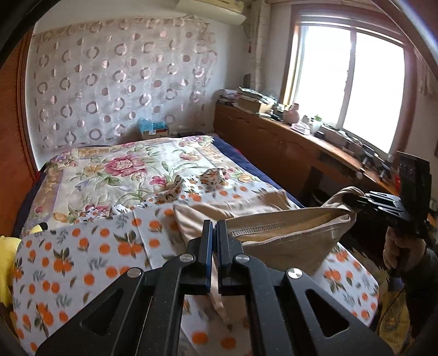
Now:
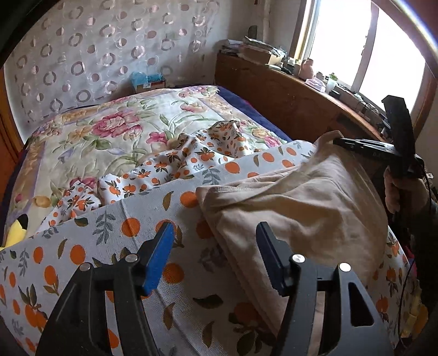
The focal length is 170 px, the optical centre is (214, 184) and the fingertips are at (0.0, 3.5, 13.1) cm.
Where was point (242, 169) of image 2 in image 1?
[204, 199]
